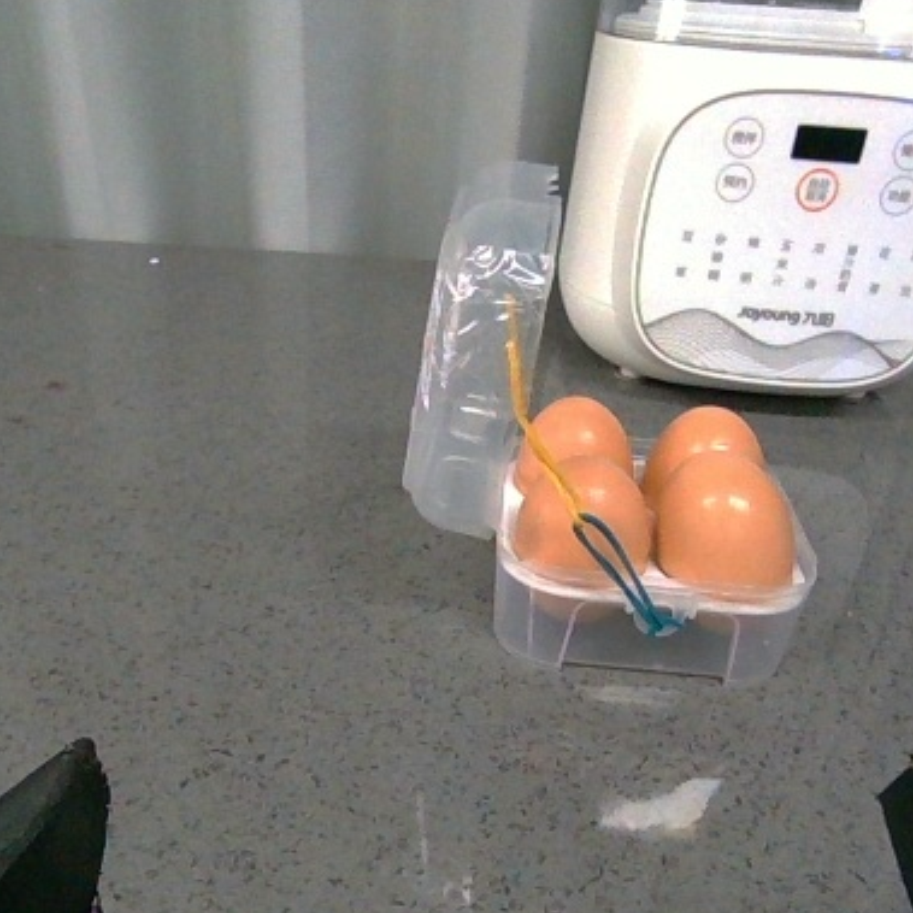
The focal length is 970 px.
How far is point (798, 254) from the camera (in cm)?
44.4
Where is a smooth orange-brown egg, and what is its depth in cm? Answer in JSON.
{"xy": [726, 535], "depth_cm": 28.3}
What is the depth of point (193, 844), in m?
0.239
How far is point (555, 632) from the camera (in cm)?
29.7
